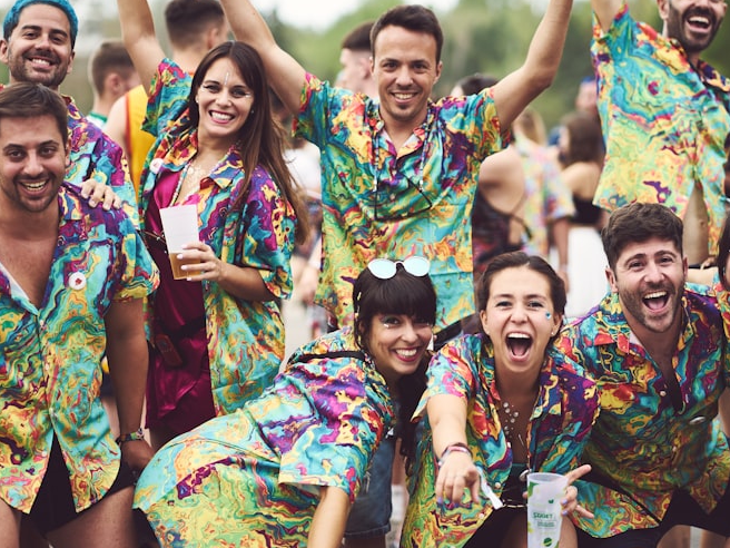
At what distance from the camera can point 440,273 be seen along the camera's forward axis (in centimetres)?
444

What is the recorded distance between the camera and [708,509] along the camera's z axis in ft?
14.2

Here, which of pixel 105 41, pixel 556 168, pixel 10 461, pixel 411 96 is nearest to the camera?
pixel 10 461

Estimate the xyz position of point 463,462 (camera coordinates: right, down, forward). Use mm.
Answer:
(278, 531, 3448)

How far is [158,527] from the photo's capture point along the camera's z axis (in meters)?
3.71

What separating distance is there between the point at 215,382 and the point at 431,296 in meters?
0.84

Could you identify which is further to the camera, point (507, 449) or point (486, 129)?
point (486, 129)

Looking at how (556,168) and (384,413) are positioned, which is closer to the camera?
(384,413)

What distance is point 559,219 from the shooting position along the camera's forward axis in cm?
780

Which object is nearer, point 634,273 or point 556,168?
point 634,273

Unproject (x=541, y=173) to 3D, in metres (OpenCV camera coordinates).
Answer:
(1.11, -0.63, 7.66)

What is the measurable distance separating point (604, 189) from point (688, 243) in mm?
461

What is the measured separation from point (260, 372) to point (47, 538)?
0.92m

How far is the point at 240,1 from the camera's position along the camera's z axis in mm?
4548

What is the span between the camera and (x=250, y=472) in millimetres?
3726

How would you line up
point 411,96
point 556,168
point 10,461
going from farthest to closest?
point 556,168 → point 411,96 → point 10,461

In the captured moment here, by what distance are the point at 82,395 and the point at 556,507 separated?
1476 millimetres

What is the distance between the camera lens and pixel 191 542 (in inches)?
144

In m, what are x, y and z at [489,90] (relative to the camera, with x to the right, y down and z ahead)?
(0.46, -0.68, 4.53)

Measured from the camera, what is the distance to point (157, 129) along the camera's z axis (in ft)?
15.7

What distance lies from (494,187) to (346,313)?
206cm

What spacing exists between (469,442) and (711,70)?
2.17 m

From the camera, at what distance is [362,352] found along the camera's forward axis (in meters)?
3.95
